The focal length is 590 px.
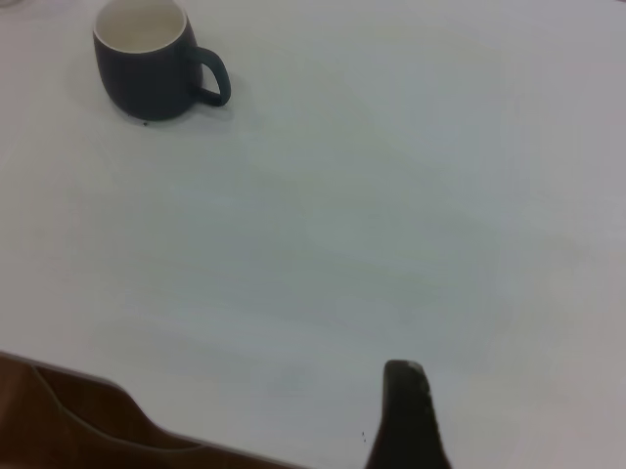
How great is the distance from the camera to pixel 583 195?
1.817ft

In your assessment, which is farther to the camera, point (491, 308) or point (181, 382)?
point (491, 308)

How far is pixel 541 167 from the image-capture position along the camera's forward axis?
56.8 cm

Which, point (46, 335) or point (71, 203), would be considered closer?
point (46, 335)

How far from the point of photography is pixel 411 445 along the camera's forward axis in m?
0.093

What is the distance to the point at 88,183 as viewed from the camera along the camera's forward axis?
0.538 metres

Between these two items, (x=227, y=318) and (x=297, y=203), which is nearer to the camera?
(x=227, y=318)

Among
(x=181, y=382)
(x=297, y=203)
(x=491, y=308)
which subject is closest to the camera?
(x=181, y=382)

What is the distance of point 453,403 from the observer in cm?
45.7

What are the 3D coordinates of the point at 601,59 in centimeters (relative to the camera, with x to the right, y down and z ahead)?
(31.3, -19.3, 64.0)

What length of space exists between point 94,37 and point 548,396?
47.2 cm

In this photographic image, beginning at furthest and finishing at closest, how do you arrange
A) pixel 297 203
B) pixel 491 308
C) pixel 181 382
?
1. pixel 297 203
2. pixel 491 308
3. pixel 181 382

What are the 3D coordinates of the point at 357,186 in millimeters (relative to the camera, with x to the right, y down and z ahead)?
(46, -50, 549)

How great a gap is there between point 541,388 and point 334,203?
0.228m

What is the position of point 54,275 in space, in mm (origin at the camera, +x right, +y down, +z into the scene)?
(-208, 29, 494)

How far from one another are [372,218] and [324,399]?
6.60 inches

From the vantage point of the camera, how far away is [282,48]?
628 mm

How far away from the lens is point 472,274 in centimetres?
51.0

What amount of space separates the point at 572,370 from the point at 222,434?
276 mm

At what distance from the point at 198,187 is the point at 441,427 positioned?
11.42 inches

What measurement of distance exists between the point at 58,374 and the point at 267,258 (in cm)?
22.1

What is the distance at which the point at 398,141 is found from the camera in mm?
576

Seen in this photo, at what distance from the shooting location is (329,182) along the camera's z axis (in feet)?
1.804
